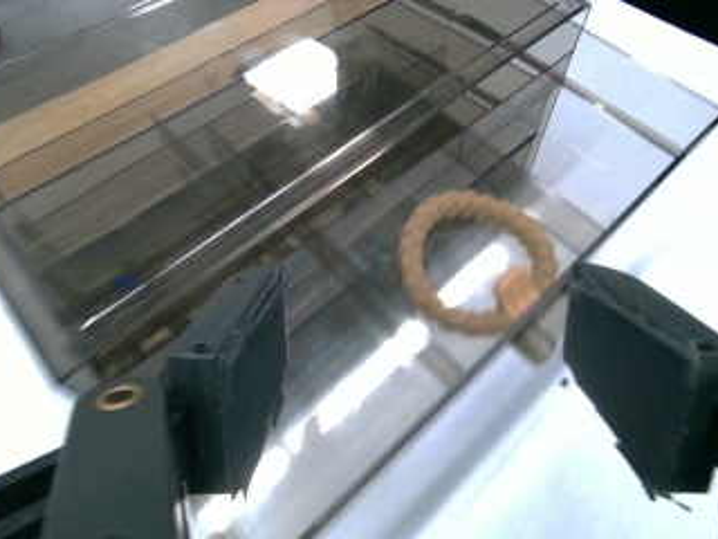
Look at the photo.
> What's the spatial distance between the drawer at (618, 169) and the spot at (618, 149)? (Unit: centimetres)
~1.7 centimetres
> Estimate depth: the drawer at (618, 169). (Unit: centimetres)
~28.7 centimetres
> distance from camera to the spot at (335, 403)? (Unit: centimetres)
~21.9 centimetres
> Is the spot at (649, 257) more in the foreground than the spot at (301, 427)? Answer yes or no.
no
> Camera distance of the spot at (680, 223)? (Unit: centimetres)
~26.5 centimetres
